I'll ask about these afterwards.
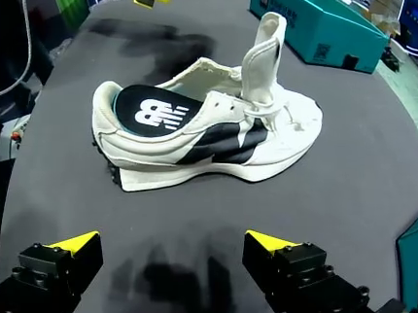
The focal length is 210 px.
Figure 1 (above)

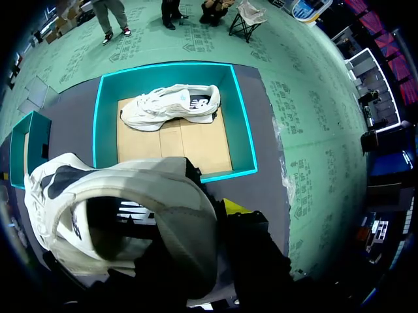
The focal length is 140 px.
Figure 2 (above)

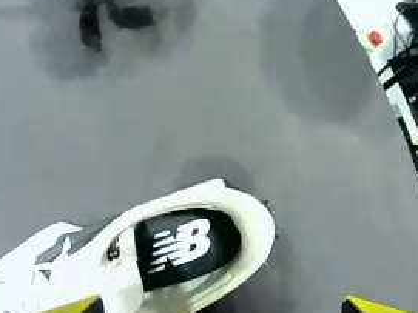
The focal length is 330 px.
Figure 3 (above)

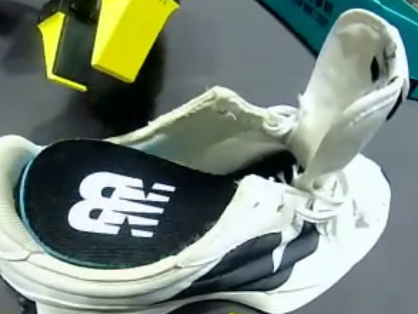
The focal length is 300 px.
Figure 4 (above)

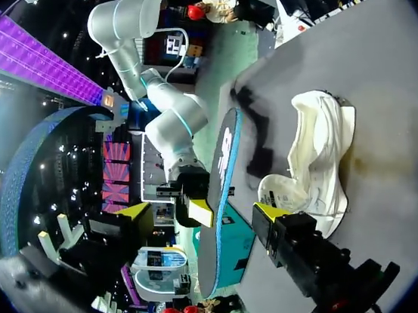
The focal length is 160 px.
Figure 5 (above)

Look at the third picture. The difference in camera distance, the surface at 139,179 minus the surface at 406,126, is -29 cm.
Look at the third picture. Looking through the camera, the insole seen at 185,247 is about 25 cm away.
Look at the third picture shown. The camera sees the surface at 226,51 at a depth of 33 cm.
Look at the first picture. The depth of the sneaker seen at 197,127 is 17 cm.
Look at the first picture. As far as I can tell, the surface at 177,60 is 38 cm from the camera.
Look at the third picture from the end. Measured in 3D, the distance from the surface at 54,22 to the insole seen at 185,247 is 28 cm.
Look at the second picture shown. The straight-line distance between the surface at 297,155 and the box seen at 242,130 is 156 cm.
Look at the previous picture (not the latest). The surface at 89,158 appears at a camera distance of 13 cm.
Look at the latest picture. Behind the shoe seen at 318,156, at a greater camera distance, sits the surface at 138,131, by 614 cm.
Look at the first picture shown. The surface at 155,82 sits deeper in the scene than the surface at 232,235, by 12 cm.
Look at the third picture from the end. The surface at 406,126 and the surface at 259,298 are 51 cm apart.
